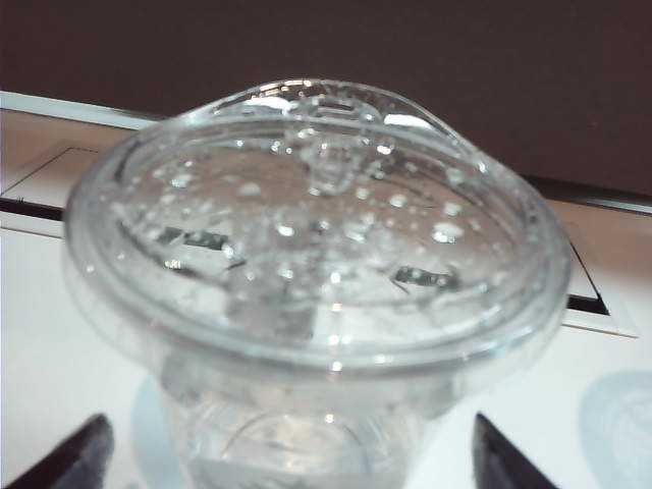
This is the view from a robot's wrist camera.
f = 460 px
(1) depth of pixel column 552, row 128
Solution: I'd estimate 344 millimeters.
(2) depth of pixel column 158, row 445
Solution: I'd estimate 172 millimeters.
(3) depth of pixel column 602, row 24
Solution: I'd estimate 298 millimeters.
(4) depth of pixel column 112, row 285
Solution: I'd estimate 238 millimeters.
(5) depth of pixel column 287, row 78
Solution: I'd estimate 346 millimeters.
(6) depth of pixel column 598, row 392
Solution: I'd estimate 218 millimeters.
